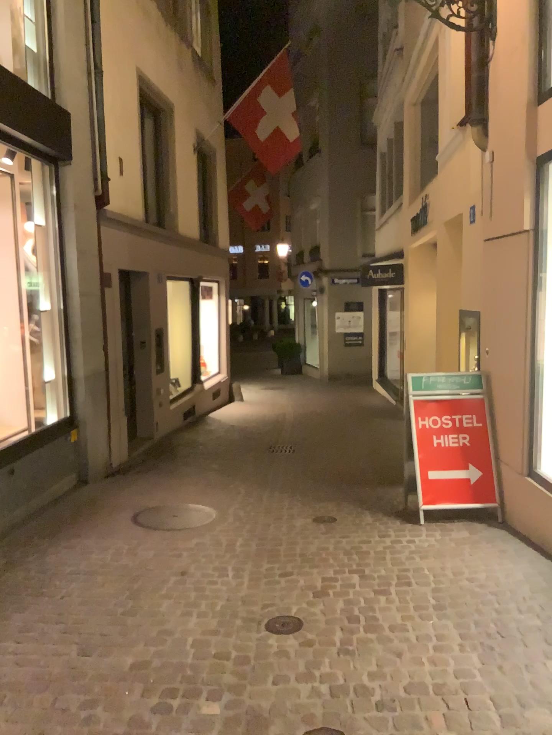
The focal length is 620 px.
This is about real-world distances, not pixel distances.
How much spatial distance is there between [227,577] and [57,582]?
104 centimetres

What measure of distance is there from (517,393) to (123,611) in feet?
9.98

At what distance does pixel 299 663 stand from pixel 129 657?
2.66 feet

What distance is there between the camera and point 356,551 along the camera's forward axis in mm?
4207

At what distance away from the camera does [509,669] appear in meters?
2.74

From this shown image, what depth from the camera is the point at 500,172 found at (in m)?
4.37

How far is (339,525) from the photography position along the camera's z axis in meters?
4.75

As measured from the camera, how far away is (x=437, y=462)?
4855mm

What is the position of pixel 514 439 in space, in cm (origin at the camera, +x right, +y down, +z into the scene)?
(176, 59, 452)

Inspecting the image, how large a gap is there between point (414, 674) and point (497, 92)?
147 inches

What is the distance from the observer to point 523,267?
4.32 meters

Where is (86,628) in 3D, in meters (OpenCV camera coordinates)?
(-0.98, 1.41, 3.22)

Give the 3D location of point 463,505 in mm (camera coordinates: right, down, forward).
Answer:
(1474, 1145, 4832)

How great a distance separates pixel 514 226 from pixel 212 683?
3456 mm

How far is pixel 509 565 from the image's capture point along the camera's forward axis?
382cm

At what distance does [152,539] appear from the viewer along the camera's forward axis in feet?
14.8

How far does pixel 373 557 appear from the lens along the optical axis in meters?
4.09
